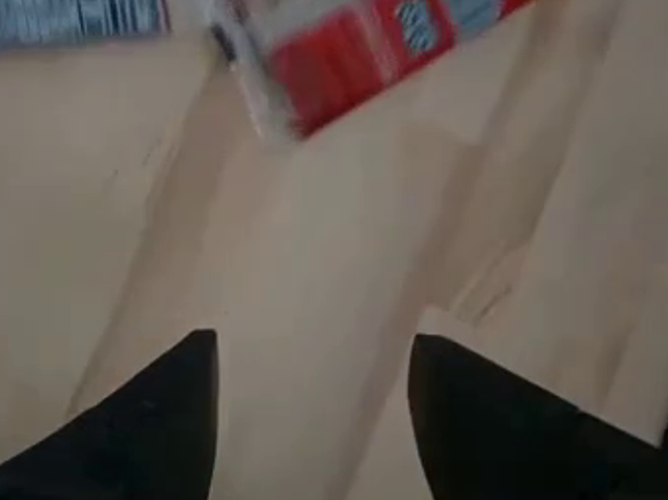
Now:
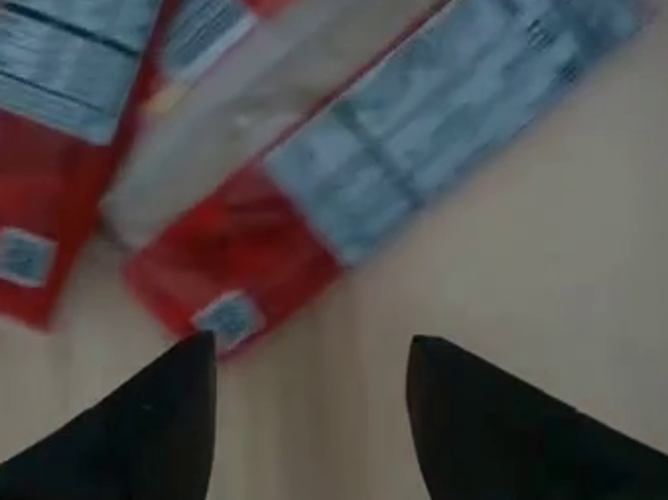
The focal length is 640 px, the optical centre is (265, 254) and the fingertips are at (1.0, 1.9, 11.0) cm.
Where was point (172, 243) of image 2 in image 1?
out of view
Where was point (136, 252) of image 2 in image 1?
out of view
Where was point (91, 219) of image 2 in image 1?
out of view
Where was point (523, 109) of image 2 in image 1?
[48, 30]
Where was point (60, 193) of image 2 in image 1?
out of view
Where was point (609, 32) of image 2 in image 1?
[134, 20]
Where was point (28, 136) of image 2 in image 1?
out of view
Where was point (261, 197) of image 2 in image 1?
out of view
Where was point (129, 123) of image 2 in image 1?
out of view
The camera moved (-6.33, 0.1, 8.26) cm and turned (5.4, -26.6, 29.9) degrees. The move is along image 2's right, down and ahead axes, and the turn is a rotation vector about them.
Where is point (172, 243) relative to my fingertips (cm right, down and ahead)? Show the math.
In image 1: out of view, so can't triangulate
Estimated depth ≈ 16.9 cm
Right of the camera = (x - centre x) * depth / focal length = (172 - 265) * 16.9 / 640 = -2.5 cm
Down from the camera = (y - centre y) * depth / focal length = (243 - 254) * 16.9 / 640 = -0.3 cm
Offset = (right, down, depth) - fingertips = (-2.5, -0.3, 16.9) - (1.0, 1.9, 11.0) = (-3.5, -2.2, 5.9) cm
Between the fingers? no
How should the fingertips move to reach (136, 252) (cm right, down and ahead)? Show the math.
In image 1: out of view, so can't triangulate
Estimated depth ≈ 16.9 cm
Right of the camera = (x - centre x) * depth / focal length = (136 - 265) * 16.9 / 640 = -3.4 cm
Down from the camera = (y - centre y) * depth / focal length = (252 - 254) * 16.9 / 640 = -0.1 cm
Offset = (right, down, depth) - fingertips = (-3.4, -0.1, 16.9) - (1.0, 1.9, 11.0) = (-4.4, -2.0, 5.9) cm
Between the fingers? no
